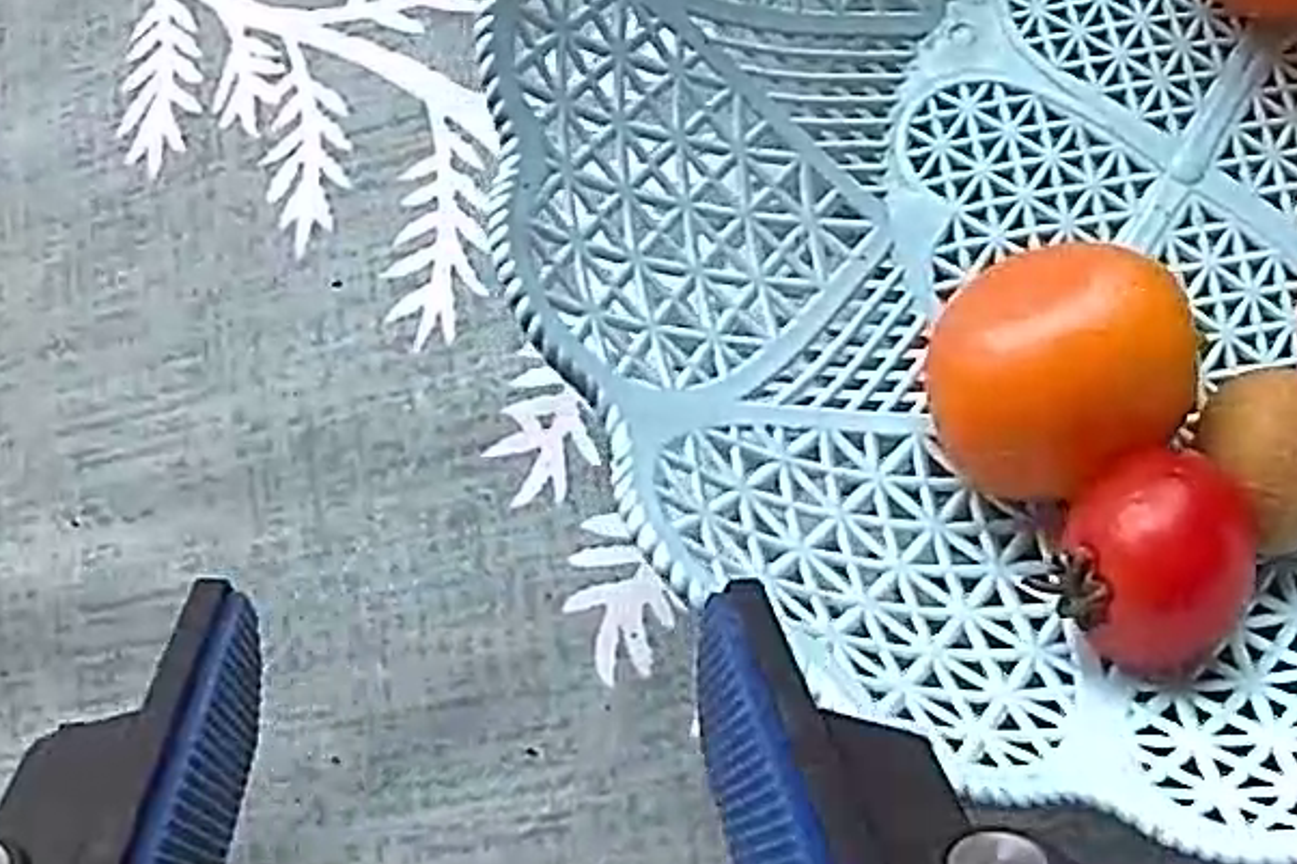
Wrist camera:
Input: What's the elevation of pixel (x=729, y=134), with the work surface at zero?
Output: Roughly 17 millimeters.
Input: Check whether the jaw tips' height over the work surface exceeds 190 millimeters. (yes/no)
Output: No.
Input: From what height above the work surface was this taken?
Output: Roughly 212 millimeters.
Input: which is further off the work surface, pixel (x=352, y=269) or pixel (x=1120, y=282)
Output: Pixel (x=1120, y=282).
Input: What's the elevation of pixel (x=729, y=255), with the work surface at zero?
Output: Roughly 18 millimeters.
